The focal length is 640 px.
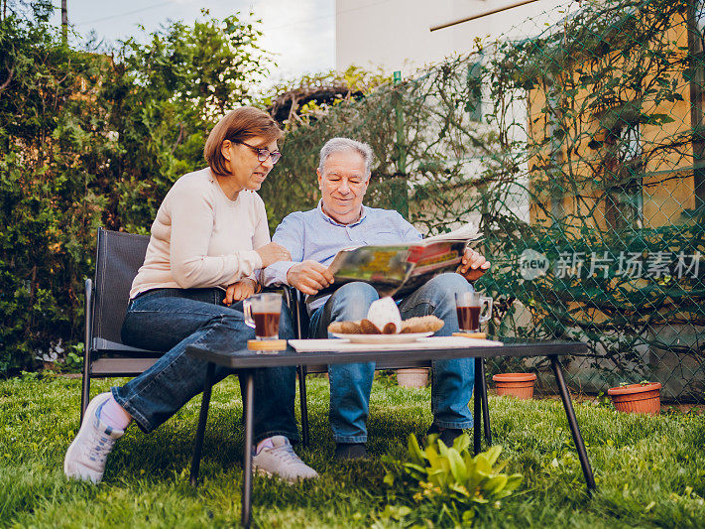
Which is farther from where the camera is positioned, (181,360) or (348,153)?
(348,153)

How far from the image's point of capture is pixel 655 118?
3.25 meters

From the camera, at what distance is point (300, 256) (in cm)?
270

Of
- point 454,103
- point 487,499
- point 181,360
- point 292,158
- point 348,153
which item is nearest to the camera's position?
point 487,499

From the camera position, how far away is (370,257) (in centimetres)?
185

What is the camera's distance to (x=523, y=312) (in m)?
3.88

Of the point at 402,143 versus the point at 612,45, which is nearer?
the point at 612,45

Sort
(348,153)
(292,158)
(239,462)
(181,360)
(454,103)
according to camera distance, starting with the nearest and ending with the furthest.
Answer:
1. (181,360)
2. (239,462)
3. (348,153)
4. (454,103)
5. (292,158)

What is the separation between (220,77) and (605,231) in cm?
341

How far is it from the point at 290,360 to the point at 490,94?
3.20 m

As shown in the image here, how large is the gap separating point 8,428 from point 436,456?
1962 mm

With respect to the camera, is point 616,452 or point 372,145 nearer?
point 616,452

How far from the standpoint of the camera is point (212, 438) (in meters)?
2.50

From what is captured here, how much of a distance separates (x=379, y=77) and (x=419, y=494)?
603 cm

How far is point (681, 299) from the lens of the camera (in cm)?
316

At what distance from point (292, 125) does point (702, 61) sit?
3571 millimetres

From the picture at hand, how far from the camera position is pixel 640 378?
3351mm

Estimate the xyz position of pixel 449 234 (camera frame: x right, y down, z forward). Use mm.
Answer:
(296, -91, 1955)

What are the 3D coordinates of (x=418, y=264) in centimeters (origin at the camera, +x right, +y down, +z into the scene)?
(19, 0, 185)

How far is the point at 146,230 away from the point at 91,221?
1.29ft

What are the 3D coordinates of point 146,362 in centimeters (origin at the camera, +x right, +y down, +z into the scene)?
(-69, 33, 212)

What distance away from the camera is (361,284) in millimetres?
2106

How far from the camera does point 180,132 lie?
512cm
